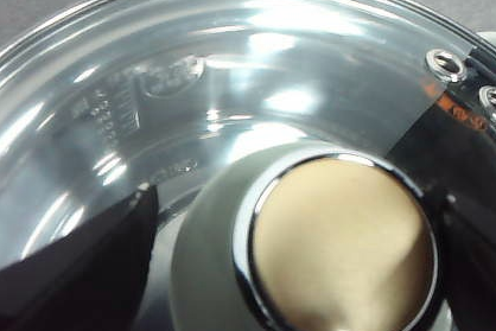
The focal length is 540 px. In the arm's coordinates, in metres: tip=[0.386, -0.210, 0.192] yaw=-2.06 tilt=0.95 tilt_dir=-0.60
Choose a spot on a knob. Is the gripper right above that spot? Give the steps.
Knob: pixel (336, 263)
Spot straight below the gripper: (290, 201)
Error right in the image ≈ 0.007 m
Error up in the image ≈ -0.019 m
Image right, in the arm's axes = (cos(yaw), sin(yaw)) = (cos(-2.06), sin(-2.06)) = (-0.470, -0.883)
Image up, in the arm's axes = (-sin(yaw), cos(yaw)) = (0.883, -0.470)
Move = error right × image right + error up × image up = 0.007 × (-0.470, -0.883) + (-0.019) × (0.883, -0.470) = (-0.020, 0.003) m
Target = tip + move = (0.386, -0.210) + (-0.020, 0.003) = (0.366, -0.207) m
Length of the move = √((-0.020)² + 0.003²) = 0.02022 m
Lined up (within 0.02 m)? 0.02022 ≥ 0.02, so no
